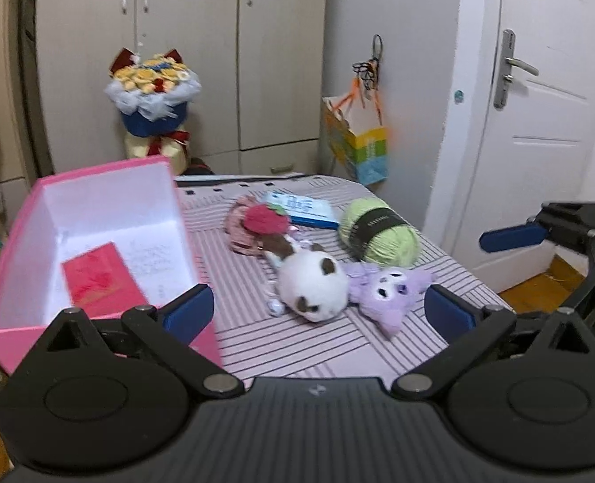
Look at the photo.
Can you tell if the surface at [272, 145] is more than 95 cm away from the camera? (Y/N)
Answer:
Y.
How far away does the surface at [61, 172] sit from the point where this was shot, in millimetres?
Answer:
It's roughly 918 mm from the lens.
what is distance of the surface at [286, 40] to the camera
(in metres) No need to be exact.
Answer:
Estimated at 1.05 m.
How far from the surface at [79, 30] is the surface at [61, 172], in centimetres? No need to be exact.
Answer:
Close to 49 cm.
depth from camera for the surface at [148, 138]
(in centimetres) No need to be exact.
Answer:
Around 84 cm.
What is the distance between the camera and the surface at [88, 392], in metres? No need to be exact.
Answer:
Its depth is about 0.05 m.
